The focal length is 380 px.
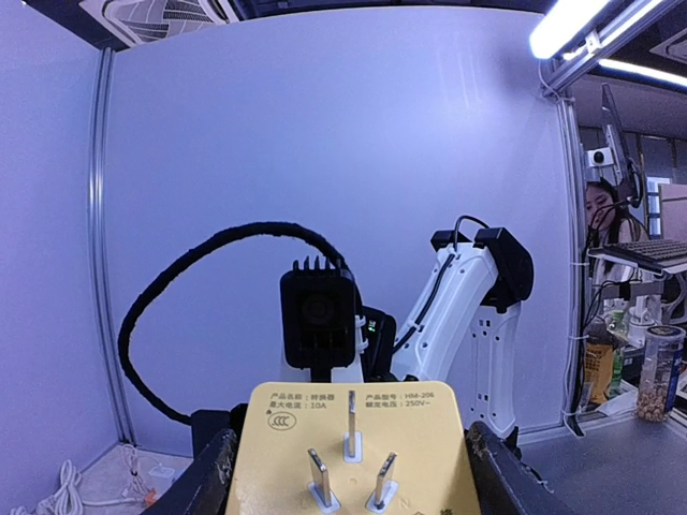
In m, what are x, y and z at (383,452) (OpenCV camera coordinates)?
(0.010, 0.048, 0.085)

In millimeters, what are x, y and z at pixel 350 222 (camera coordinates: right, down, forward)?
(11, -66, 709)

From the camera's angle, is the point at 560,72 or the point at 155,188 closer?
the point at 560,72

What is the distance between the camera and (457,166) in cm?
69.1

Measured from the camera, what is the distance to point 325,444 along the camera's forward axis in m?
0.087

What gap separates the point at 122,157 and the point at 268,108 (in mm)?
354

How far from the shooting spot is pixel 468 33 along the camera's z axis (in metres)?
0.673

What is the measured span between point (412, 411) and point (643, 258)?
0.666 metres

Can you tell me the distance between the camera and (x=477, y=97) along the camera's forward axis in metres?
0.681

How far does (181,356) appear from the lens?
0.745 metres

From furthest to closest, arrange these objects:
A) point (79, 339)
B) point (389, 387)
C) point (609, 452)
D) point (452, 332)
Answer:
1. point (79, 339)
2. point (609, 452)
3. point (452, 332)
4. point (389, 387)

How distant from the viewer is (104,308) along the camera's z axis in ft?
2.415

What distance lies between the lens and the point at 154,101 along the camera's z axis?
2.363 ft

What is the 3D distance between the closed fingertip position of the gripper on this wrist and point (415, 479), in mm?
22

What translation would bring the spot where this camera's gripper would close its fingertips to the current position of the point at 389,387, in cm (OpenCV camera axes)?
(1.1, -1.4, 0.8)

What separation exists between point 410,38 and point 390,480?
796 mm

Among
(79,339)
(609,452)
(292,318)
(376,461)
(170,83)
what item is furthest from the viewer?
(170,83)

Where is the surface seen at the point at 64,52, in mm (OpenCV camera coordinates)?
(-599, -441, 571)

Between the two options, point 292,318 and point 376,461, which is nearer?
point 376,461

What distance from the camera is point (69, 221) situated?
0.648 metres

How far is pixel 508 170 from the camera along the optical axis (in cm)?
68.5

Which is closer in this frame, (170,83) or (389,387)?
(389,387)

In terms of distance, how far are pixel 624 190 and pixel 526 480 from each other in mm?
748

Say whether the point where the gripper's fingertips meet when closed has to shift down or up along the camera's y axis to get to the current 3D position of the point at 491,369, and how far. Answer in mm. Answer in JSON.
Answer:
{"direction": "down", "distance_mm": 92}

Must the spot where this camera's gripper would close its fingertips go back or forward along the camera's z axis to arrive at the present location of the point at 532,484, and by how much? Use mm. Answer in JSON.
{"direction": "back", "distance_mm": 34}

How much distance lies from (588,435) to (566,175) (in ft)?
1.808

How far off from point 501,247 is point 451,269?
0.065m
